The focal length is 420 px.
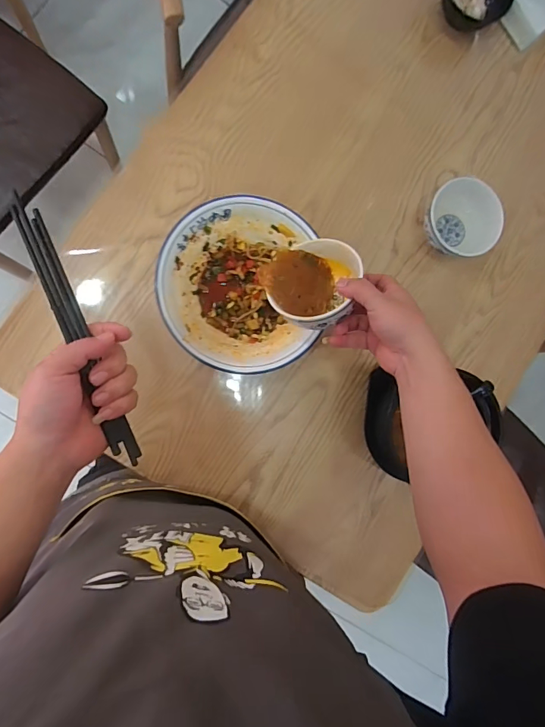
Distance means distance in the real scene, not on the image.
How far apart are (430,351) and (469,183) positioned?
36.0cm

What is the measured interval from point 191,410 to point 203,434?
4.0cm

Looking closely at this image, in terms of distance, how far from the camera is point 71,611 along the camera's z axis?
0.824 feet

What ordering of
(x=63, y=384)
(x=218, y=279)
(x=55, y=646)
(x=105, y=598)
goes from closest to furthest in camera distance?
(x=55, y=646)
(x=105, y=598)
(x=63, y=384)
(x=218, y=279)

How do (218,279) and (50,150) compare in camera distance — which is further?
(50,150)

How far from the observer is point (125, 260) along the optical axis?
60.5 cm

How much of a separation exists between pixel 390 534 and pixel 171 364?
0.425m

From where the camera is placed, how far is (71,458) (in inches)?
14.06

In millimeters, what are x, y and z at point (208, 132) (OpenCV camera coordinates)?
(-93, -336, 614)

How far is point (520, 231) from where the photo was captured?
0.690 meters

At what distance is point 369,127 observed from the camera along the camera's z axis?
2.148 feet

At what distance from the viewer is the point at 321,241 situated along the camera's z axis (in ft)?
1.678

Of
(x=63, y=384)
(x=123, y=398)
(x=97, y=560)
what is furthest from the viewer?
(x=123, y=398)

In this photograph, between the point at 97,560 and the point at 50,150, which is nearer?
the point at 97,560

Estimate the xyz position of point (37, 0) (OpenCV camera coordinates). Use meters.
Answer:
(-0.709, -1.094, 1.271)

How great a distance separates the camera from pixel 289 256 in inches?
20.07

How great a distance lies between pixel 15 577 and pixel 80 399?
145 millimetres

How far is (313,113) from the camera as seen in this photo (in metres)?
0.639

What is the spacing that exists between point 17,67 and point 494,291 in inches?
40.38

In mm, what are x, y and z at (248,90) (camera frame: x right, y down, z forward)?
(-35, -402, 622)

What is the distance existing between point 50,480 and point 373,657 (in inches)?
21.92

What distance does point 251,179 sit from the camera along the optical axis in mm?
626

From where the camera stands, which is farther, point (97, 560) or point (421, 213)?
point (421, 213)
